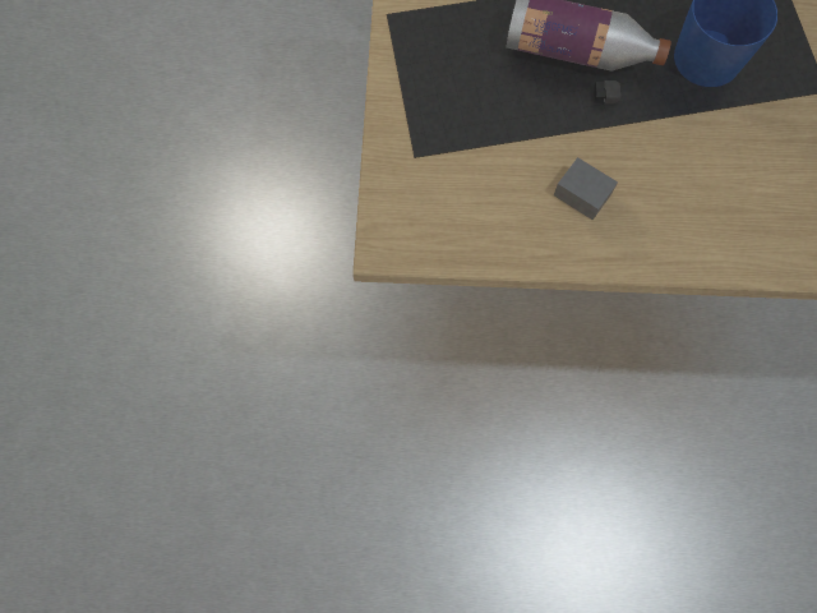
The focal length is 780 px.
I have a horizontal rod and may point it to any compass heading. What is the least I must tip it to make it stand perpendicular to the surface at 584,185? Around 90°
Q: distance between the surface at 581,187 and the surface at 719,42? Around 9 in
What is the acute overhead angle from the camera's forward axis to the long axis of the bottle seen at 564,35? Around 72°
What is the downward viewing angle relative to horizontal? Around 72°
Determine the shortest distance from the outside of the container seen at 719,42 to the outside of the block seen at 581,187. Around 7 in
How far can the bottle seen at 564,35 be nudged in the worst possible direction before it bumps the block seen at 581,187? Around 5 in
